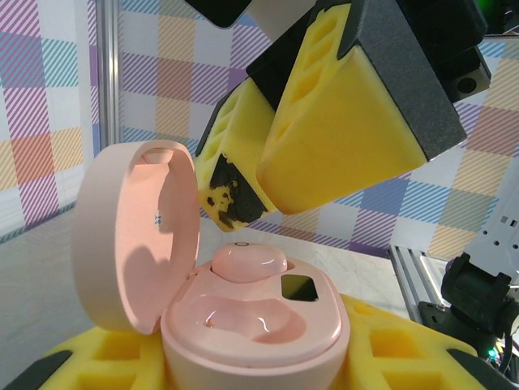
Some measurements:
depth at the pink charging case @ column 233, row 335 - 6 centimeters
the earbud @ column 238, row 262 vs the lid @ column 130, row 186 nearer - The lid
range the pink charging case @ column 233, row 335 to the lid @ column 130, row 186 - 3 centimeters
